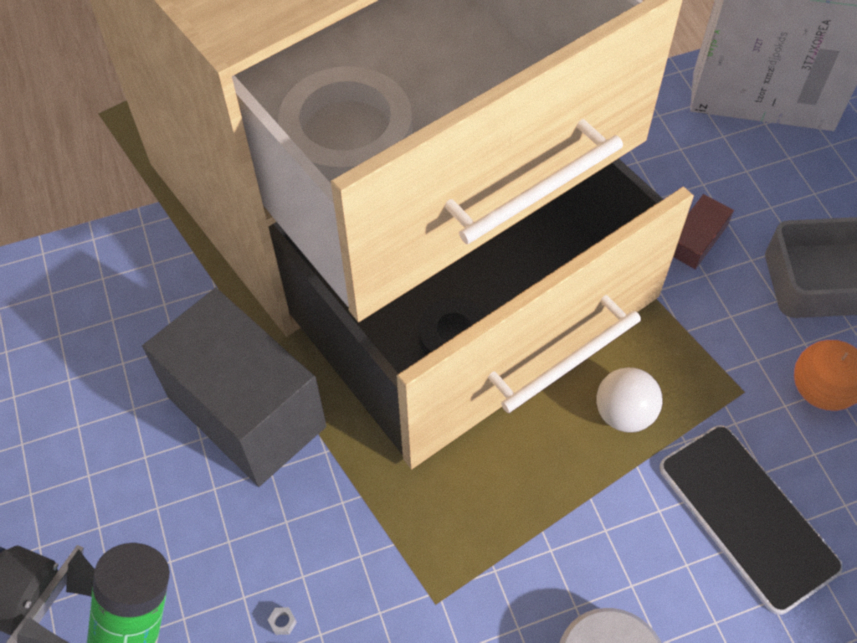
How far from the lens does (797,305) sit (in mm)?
961

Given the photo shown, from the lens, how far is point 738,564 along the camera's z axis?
0.85 m

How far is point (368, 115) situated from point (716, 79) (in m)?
0.41

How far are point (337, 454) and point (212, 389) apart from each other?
137 millimetres

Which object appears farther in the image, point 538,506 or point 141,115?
point 141,115

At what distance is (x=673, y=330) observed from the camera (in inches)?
38.35

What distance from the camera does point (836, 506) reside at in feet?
2.89

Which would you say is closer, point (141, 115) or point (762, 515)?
point (762, 515)

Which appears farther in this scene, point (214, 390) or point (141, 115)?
point (141, 115)

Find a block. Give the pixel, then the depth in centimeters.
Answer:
(701, 230), 100.3 centimeters

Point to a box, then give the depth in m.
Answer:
[237,385], 0.838 m

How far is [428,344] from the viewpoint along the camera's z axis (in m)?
0.93

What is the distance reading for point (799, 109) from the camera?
108.2 centimetres

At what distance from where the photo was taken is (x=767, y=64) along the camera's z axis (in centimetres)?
104.0

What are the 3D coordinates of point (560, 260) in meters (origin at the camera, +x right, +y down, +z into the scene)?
(0.129, -0.059, 1.003)

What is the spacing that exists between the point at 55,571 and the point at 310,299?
0.970 feet

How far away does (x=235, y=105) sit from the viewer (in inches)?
27.91

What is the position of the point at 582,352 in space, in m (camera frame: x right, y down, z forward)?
(0.128, 0.026, 0.855)

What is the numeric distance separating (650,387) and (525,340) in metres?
0.13
